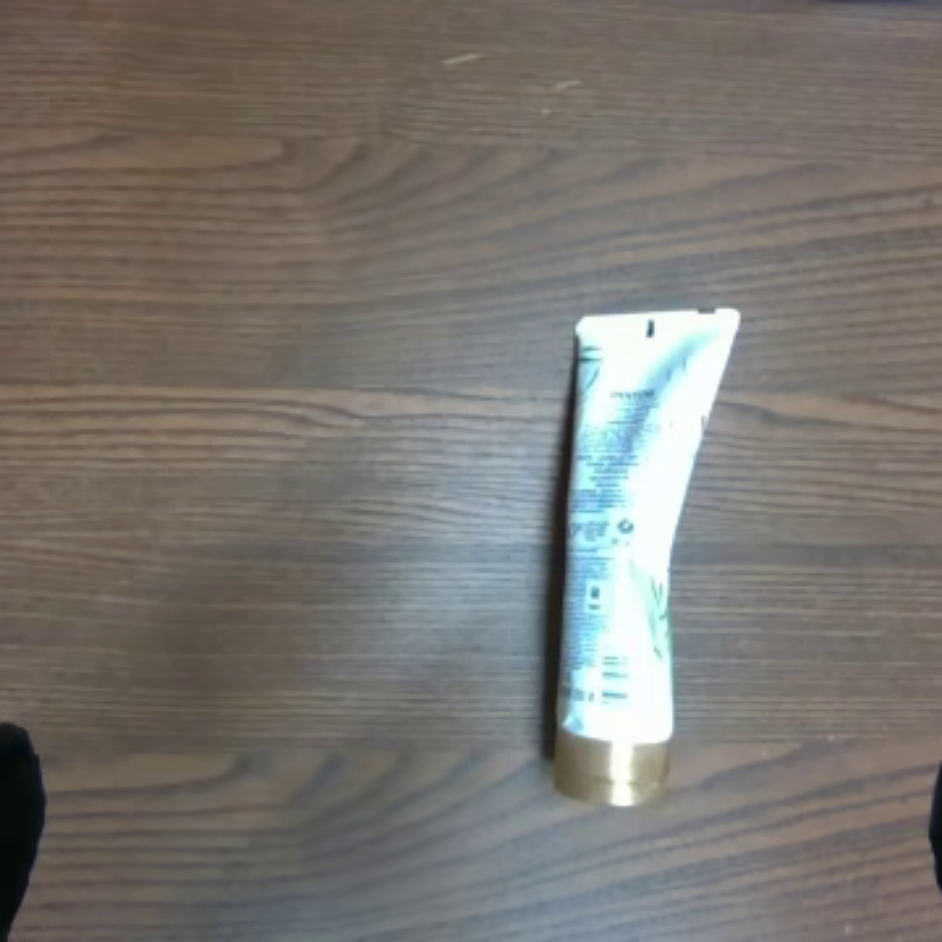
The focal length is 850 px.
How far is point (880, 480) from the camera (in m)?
0.409
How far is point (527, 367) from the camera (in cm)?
40.3
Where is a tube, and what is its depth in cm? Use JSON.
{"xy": [652, 354], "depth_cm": 37.3}
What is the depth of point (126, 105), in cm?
40.5
